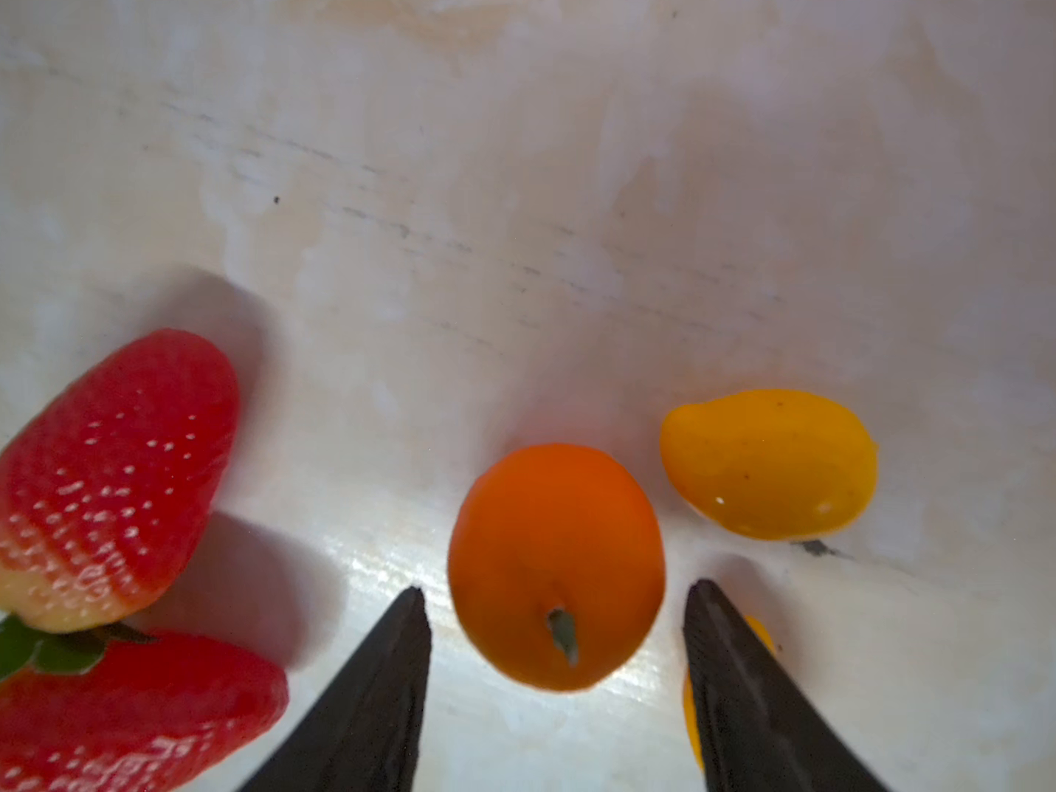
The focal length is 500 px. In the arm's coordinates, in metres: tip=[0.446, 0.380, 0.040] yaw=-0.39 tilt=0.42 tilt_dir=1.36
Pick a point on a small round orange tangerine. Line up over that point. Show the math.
Small round orange tangerine: pixel (556, 542)
Where the gripper would land: (562, 617)
Gap right in the image: about -0.001 m
Gap up in the image: about 0.017 m
Image right, in the arm's axes = (cos(yaw), sin(yaw)) = (cos(-0.39), sin(-0.39)) = (0.925, -0.380)
Image up, in the arm's axes = (-sin(yaw), cos(yaw)) = (0.380, 0.925)
Move = gap right * image right + gap up * image up = -0.001 * (0.925, -0.380) + 0.017 * (0.380, 0.925) = (0.006, 0.016) m
Target = tip + move = (0.446, 0.380) + (0.006, 0.016) = (0.452, 0.396) m
Length of the move = sqrt(0.006^2 + 0.016^2) = 0.017 m
Lined up before the move (within 0.02 m)? 0.017 < 0.02, so yes
